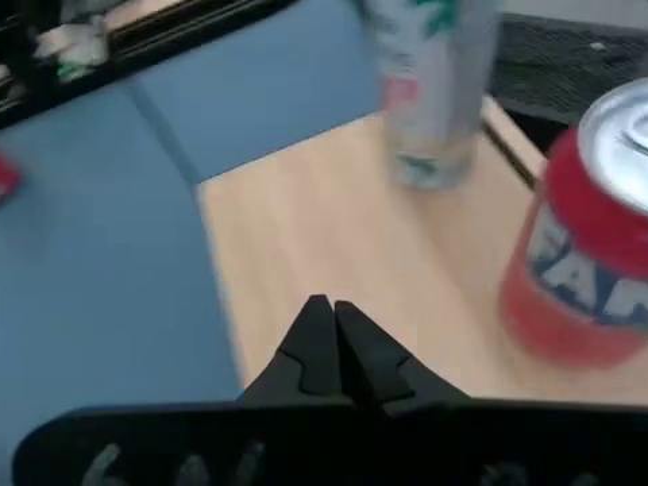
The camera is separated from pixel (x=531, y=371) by 22.0 cm.
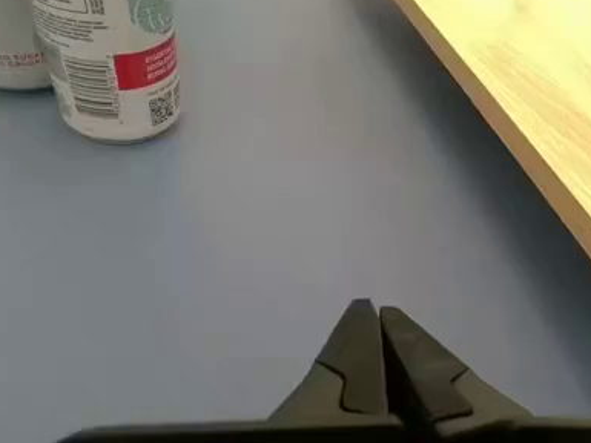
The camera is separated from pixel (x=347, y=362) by 7.4 cm.
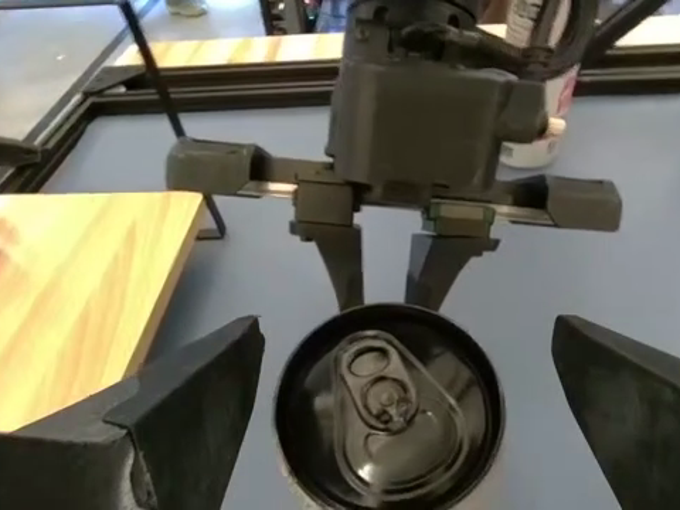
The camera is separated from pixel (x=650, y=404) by 7.2 cm.
